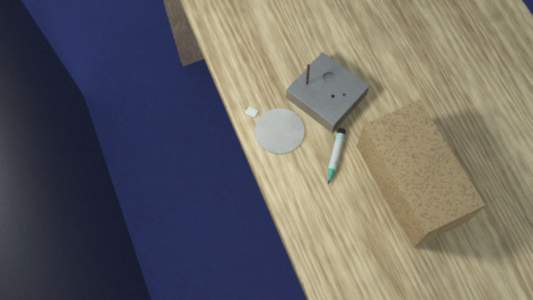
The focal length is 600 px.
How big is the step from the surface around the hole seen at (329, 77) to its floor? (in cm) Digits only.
0.5
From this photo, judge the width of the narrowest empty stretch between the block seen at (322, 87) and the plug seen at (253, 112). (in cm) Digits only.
5.9
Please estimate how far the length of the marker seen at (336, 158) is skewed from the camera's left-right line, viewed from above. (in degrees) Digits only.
74
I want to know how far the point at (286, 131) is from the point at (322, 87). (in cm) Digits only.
10.3
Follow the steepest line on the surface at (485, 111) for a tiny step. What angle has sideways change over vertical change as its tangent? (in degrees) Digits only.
90
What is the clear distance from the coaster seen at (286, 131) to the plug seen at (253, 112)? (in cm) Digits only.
0.8
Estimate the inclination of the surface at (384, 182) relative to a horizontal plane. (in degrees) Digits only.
90
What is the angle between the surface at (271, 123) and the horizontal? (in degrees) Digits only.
0
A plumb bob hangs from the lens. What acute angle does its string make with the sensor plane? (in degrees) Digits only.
68
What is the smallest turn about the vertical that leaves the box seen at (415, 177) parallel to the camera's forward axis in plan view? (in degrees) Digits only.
22
